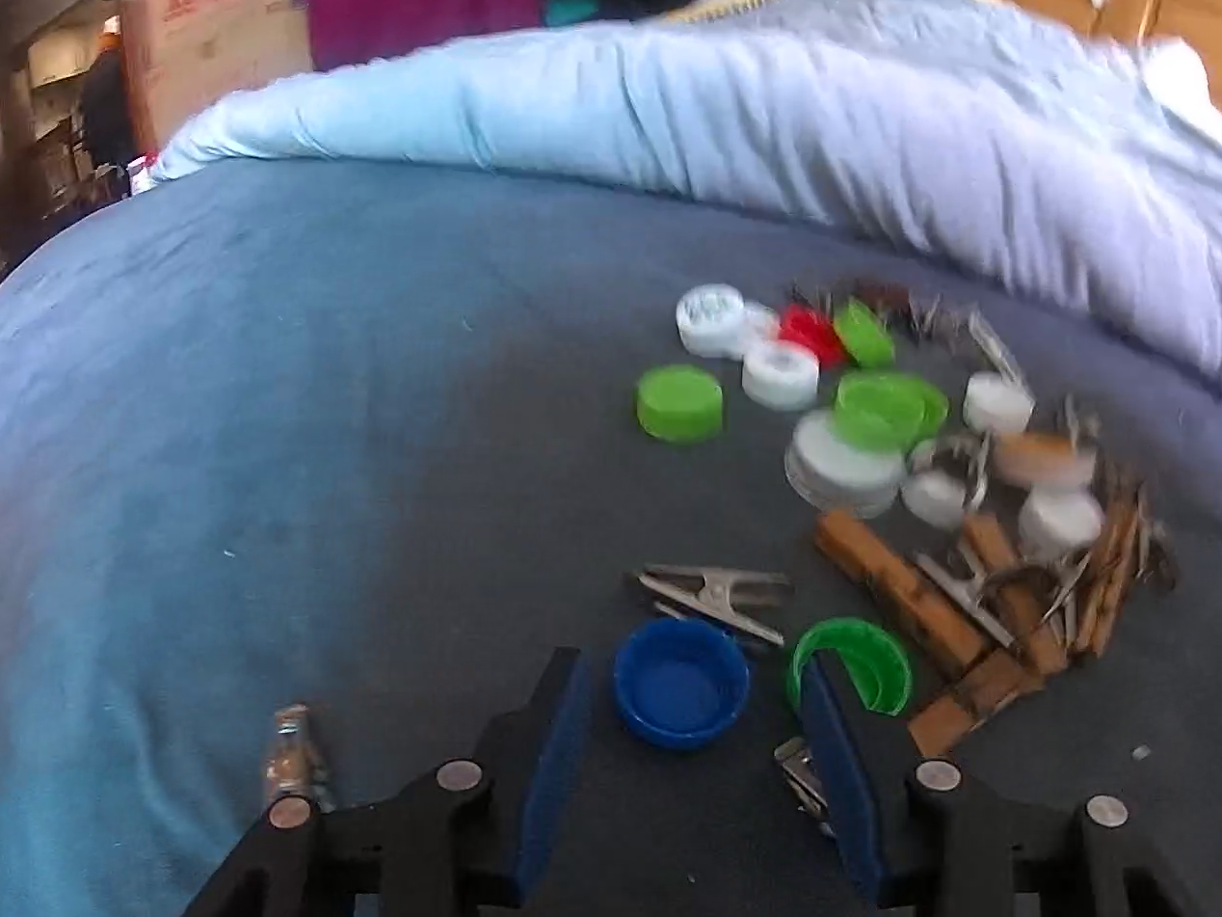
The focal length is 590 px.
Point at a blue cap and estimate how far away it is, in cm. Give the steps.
Location: (682, 681)
Edges: (612, 679), (750, 690)
Size in pixels = sqrt((750 - 612)**2 + (690 - 679)**2) = 138 px
Actual size ~ 3.1 cm
Depth = focal length * actual size / size in pixels = 590 * 3.1 / 138 = 13.3 cm
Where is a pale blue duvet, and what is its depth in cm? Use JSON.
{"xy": [885, 136], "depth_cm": 27.4}
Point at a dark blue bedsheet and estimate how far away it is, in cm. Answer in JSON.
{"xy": [306, 425], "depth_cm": 18.8}
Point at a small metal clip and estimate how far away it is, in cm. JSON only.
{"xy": [292, 758], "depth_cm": 10.9}
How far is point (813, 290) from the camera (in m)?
0.276
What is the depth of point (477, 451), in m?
0.184
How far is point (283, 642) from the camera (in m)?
0.130
